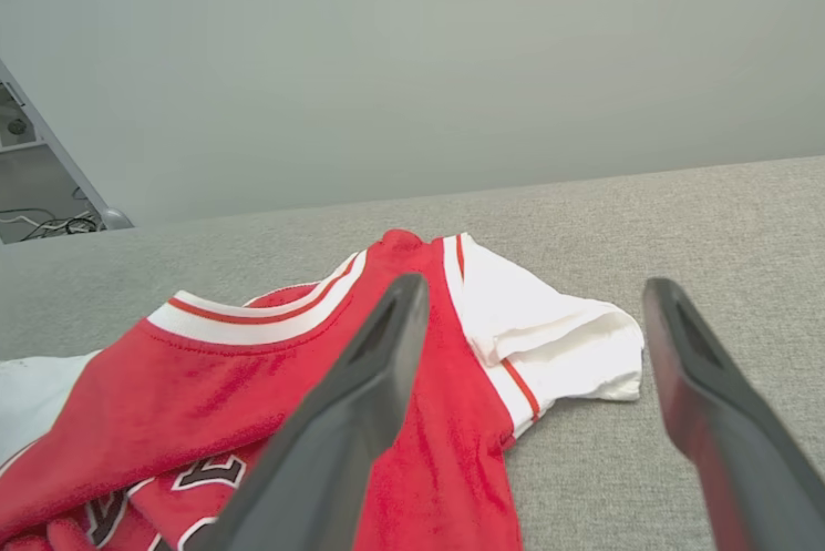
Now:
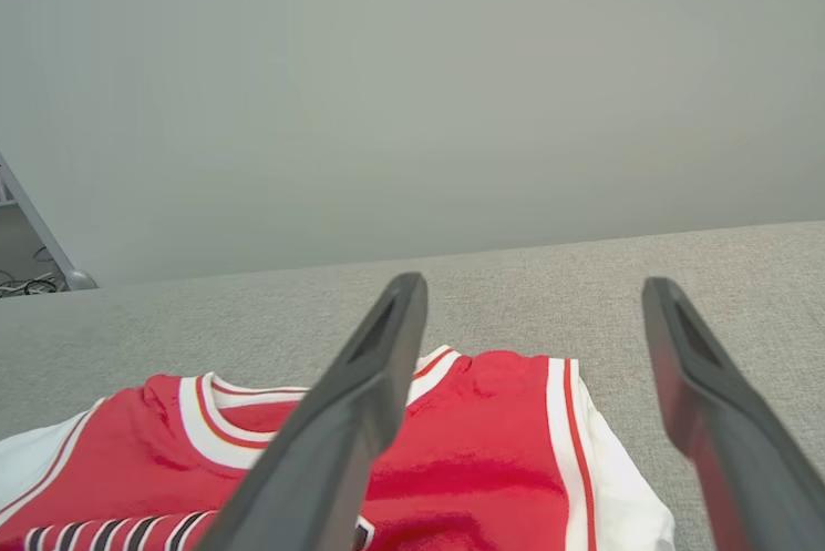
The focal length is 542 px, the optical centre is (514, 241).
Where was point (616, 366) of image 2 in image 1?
hidden
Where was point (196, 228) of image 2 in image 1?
[224, 165]
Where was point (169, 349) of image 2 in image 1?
[200, 292]
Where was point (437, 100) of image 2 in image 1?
[466, 22]
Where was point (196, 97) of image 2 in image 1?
[213, 26]
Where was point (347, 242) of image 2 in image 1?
[376, 177]
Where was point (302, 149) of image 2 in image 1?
[326, 79]
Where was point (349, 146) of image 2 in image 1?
[374, 76]
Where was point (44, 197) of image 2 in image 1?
[72, 136]
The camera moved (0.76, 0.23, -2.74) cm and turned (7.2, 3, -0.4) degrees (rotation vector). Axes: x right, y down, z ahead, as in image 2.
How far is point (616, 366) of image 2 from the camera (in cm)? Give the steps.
Match in image 1: hidden, so can't triangulate
Estimated depth: about 31.1 cm
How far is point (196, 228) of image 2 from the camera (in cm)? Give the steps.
Match in image 1: (224, 165)
Lens distortion: small
Corrected for the turn = (224, 165) rotated by (-7.2, -3, 0.4) degrees = (190, 230)
Disparity in x = 190 - 196 = -6 px, too small to triangulate
Estimated depth: about 75.5 cm
